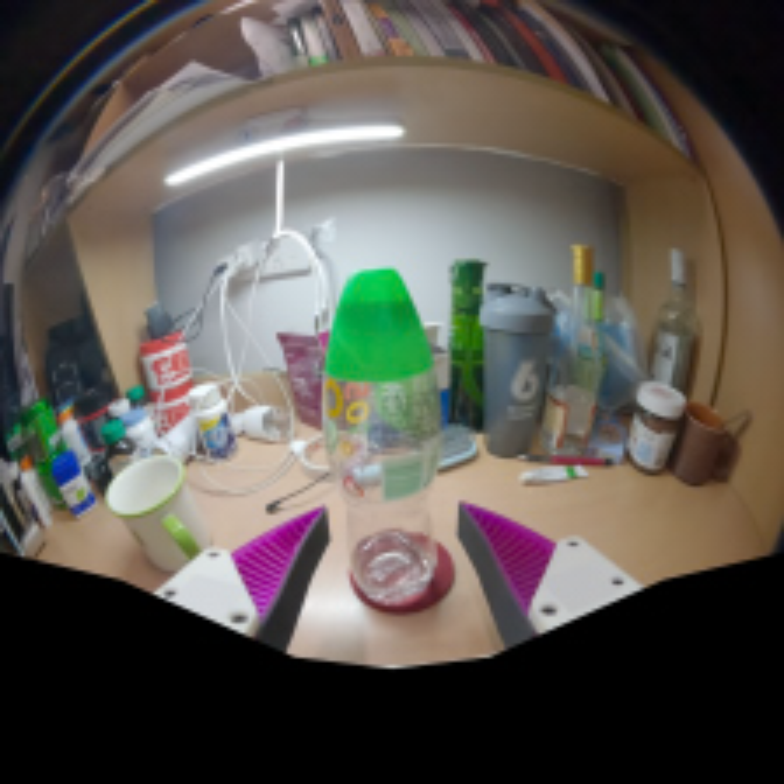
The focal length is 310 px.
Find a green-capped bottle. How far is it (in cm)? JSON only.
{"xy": [383, 418], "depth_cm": 13.8}
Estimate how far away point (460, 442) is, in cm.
39.1
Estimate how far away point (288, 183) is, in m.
0.50
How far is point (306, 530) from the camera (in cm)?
12.7
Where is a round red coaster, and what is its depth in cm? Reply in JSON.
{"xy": [442, 582], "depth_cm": 21.5}
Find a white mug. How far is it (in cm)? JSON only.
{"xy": [152, 495], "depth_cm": 23.9}
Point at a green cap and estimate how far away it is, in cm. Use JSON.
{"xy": [376, 334], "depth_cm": 13.5}
